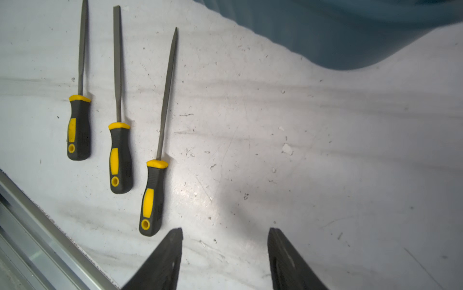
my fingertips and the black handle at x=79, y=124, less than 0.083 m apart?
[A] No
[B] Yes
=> A
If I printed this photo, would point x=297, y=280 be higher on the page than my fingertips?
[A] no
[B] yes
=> A
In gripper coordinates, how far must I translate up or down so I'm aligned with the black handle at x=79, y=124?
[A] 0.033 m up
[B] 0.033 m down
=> A
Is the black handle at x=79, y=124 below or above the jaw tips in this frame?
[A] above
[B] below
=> A
